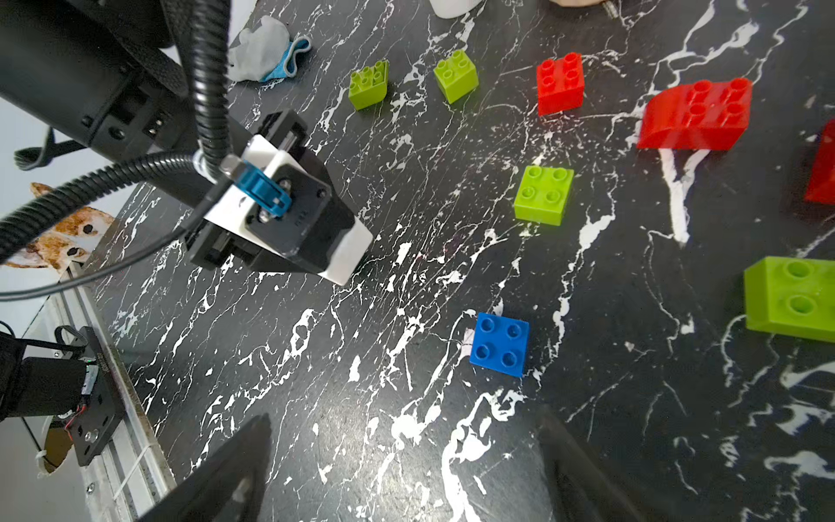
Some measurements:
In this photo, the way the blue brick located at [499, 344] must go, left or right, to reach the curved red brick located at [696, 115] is right.
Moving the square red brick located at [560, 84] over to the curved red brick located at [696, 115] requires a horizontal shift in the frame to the right.
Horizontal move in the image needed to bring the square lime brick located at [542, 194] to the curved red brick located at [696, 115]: right.
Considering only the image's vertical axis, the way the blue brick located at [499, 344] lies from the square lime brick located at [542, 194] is down.
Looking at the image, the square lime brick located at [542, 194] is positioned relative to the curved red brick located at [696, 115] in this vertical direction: down.
